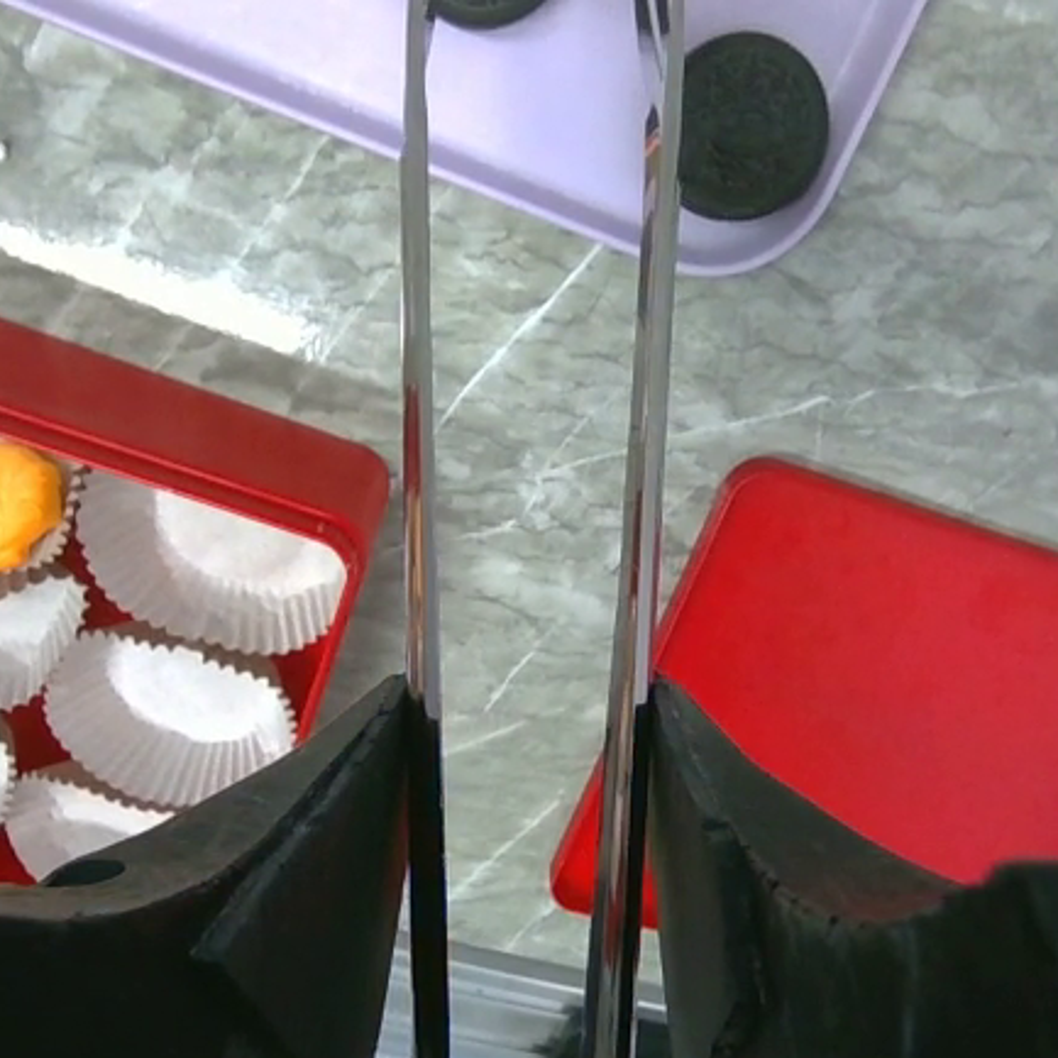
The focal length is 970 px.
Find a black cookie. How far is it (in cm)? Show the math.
Position in the image: (753, 135)
Edge pixels: (685, 123), (826, 132)
Size in pixels = sqrt((826 - 685)**2 + (132 - 123)**2) = 141 px
Actual size ~ 3.7 cm
Distance from the camera = focal length * actual size / size in pixels = 970 * 3.7 / 141 = 25.5 cm
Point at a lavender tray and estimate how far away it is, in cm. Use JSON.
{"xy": [536, 98], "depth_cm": 25.5}
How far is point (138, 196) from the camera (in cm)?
26.6
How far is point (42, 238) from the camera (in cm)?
27.0
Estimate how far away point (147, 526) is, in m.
0.30
